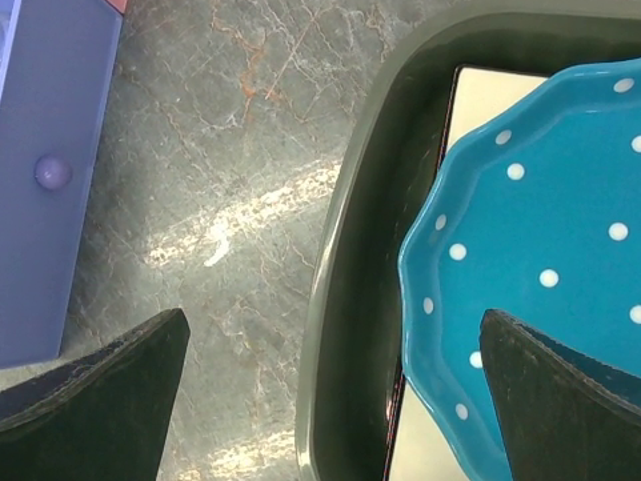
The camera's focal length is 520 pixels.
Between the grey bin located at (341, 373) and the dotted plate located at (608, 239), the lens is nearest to the dotted plate.
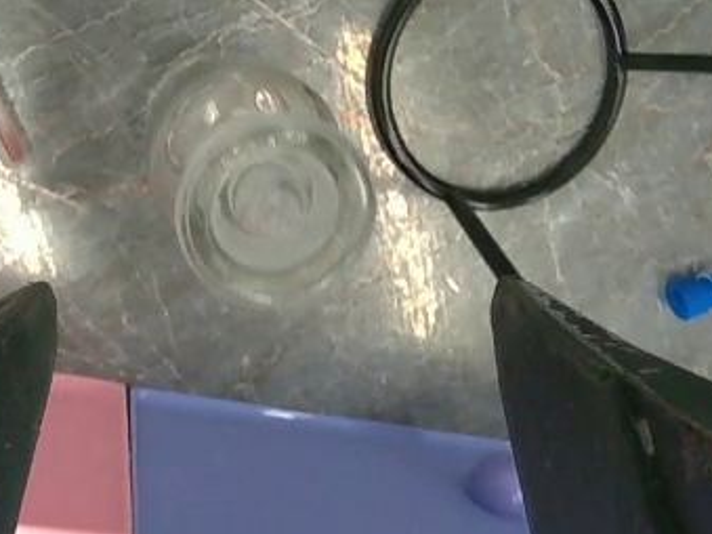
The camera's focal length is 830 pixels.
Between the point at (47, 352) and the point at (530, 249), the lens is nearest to the point at (47, 352).
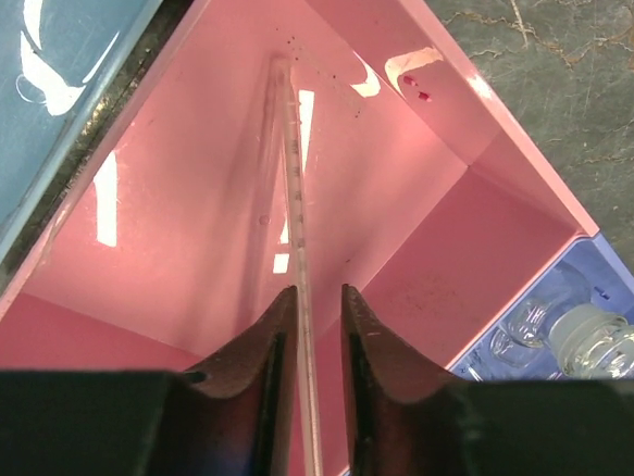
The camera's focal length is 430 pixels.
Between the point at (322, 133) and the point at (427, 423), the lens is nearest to the point at (427, 423).
